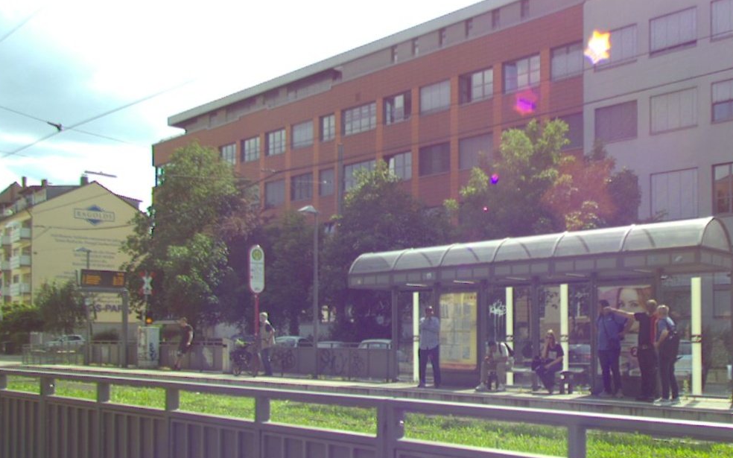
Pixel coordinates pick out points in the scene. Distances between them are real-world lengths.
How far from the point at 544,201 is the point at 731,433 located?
2045cm

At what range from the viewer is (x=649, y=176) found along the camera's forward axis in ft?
132

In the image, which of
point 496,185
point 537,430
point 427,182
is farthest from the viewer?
point 427,182

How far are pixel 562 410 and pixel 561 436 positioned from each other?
147cm

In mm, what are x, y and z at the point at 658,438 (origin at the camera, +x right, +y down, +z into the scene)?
(4261, 2950, 10271)

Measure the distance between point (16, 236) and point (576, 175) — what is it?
66.8 metres

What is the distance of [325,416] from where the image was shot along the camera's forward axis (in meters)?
13.8

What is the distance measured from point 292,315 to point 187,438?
104 feet

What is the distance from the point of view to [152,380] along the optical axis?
21654 mm

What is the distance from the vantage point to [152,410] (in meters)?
15.3

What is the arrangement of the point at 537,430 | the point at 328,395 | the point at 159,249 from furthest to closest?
the point at 159,249 → the point at 328,395 → the point at 537,430

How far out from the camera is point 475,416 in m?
13.2

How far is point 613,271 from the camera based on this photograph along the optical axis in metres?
12.5

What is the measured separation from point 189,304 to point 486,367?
2489 cm

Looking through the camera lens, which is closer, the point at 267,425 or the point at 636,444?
the point at 636,444

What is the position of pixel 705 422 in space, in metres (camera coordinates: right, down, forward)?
(4.91, 2.71, 10.17)

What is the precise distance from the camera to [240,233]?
140 feet

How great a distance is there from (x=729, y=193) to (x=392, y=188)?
1730 centimetres

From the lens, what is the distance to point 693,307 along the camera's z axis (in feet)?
42.3

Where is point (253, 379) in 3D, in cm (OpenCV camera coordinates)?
(-304, 397, 2018)

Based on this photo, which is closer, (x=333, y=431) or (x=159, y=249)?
(x=333, y=431)

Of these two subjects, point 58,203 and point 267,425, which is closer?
point 267,425

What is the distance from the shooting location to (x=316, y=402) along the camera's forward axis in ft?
53.7
